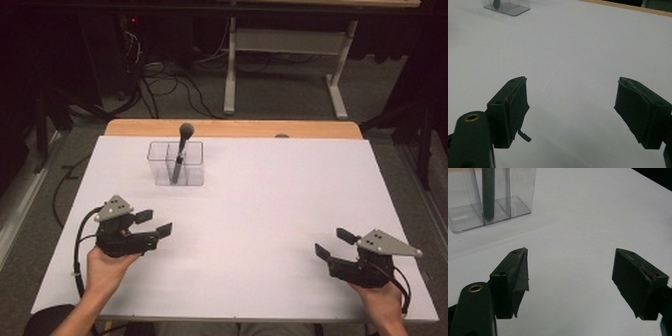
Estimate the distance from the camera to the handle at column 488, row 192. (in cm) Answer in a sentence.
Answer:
In this image, the depth of the handle at column 488, row 192 is roughly 19.3cm.
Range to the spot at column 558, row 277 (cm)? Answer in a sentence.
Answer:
Looking through the camera, the spot at column 558, row 277 is about 19.7cm away.
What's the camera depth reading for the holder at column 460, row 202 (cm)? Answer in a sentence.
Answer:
In this image, the depth of the holder at column 460, row 202 is roughly 18.2cm.
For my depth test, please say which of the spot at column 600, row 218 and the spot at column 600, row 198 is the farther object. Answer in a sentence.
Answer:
Comparing the spot at column 600, row 218 with the spot at column 600, row 198, the object at greater depth is the spot at column 600, row 198.
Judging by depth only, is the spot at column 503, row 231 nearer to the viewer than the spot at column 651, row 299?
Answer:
no
